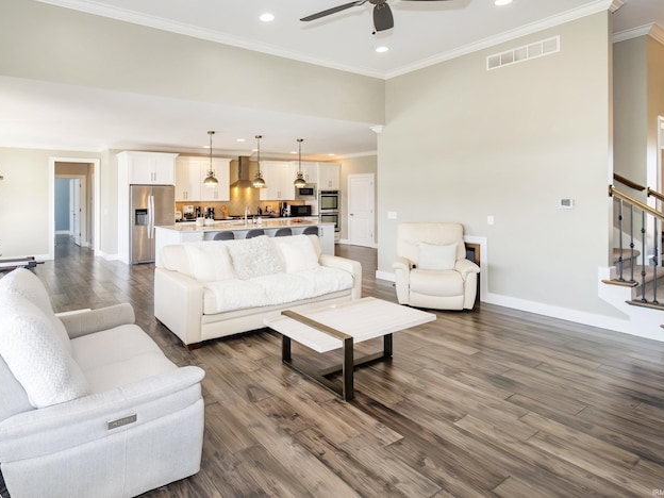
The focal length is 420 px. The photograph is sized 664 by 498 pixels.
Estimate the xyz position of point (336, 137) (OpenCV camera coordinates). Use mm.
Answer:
(95, -2177, 8226)

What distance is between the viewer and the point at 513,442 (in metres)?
2.37

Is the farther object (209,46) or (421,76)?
(421,76)

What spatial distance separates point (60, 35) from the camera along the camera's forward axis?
4045mm

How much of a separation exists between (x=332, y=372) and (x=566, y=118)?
148 inches

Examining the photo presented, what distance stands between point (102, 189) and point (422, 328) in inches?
351

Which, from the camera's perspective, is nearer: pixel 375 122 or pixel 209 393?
pixel 209 393

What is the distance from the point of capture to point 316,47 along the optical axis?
535 cm

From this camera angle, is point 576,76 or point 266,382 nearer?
point 266,382

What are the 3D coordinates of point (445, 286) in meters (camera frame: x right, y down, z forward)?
(1.34, 0.45, 4.95)

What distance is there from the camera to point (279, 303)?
14.3ft

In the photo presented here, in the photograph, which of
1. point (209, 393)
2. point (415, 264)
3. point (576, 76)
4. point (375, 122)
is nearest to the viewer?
point (209, 393)

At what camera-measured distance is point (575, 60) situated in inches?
177

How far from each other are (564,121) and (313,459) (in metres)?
4.38

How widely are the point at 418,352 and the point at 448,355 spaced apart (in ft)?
0.85

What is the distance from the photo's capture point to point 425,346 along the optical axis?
3.94 m

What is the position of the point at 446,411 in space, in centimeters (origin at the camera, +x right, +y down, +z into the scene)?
(74, 106, 273)

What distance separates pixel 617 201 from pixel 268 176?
8534 millimetres

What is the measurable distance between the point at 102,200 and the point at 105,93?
6.50 m

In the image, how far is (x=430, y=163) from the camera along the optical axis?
6141mm

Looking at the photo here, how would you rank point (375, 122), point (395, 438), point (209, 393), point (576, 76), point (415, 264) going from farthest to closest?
point (375, 122), point (415, 264), point (576, 76), point (209, 393), point (395, 438)

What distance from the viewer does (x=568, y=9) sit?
440cm

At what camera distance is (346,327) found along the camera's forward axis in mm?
3099
